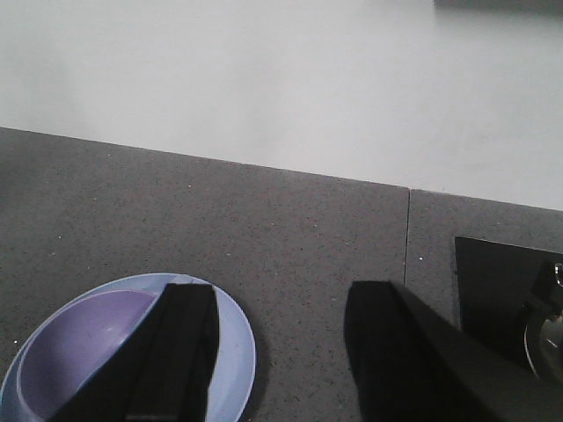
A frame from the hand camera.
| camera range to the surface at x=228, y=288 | 518 millimetres |
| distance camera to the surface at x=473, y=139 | 617 millimetres |
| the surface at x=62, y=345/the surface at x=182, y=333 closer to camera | The surface at x=182, y=333 |
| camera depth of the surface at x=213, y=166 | 739 millimetres |
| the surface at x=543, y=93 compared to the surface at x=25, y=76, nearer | The surface at x=543, y=93 |
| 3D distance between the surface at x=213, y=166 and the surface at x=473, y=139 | 405 millimetres |
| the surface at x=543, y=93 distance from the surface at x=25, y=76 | 808 millimetres |
